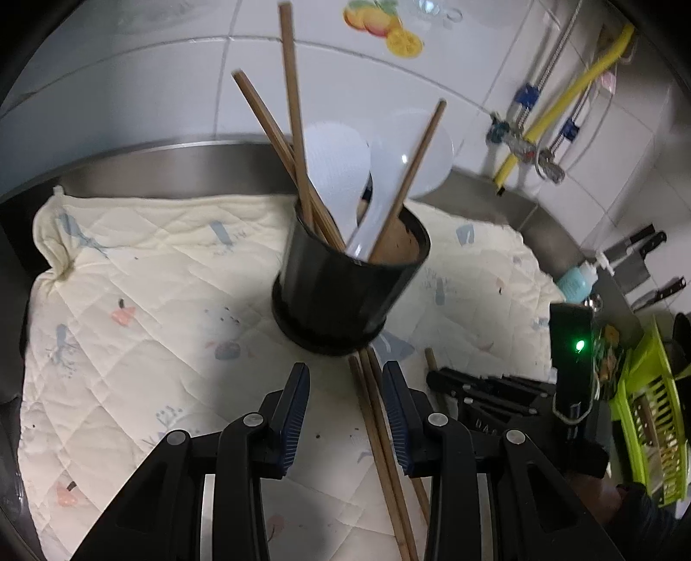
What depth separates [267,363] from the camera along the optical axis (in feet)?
0.690

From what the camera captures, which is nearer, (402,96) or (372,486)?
(372,486)

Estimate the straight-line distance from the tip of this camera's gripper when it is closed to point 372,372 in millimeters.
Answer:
106

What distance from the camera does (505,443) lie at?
2.48 inches

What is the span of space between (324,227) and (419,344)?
15.7 cm

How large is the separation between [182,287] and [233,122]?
6.88 inches

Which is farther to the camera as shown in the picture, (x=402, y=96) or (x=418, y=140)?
(x=402, y=96)

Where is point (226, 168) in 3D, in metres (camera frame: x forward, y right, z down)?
(0.224, -0.119, -0.131)

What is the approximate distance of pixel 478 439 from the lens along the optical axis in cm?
7.2

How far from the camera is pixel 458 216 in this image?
0.405 m

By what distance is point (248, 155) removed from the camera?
0.732ft

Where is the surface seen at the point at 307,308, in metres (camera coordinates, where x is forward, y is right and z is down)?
(0.199, -0.029, 0.007)

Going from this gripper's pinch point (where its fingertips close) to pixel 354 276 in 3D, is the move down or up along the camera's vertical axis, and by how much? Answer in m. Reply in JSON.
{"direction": "up", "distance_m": 0.049}

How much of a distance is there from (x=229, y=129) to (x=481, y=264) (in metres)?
0.405

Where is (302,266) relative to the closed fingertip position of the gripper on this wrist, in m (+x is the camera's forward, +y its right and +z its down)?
(0.044, -0.029, -0.057)

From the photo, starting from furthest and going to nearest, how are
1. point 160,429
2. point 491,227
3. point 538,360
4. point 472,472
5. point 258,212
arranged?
point 491,227 > point 538,360 > point 258,212 > point 160,429 > point 472,472

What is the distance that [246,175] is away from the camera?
9.46 inches

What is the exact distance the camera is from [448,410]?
22.8 centimetres

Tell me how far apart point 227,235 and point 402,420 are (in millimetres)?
267

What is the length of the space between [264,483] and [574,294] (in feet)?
1.907

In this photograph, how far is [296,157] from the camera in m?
0.153

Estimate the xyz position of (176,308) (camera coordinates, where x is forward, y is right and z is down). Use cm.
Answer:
(20.9, -15.5, 0.8)

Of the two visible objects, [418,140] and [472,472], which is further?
[418,140]

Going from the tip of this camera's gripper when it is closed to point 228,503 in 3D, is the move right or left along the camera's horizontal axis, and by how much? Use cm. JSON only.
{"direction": "left", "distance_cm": 2.7}

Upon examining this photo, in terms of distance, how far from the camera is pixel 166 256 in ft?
0.773

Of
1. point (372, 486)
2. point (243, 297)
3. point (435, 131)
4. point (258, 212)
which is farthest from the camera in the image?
point (258, 212)

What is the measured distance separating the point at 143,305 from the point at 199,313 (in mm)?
62
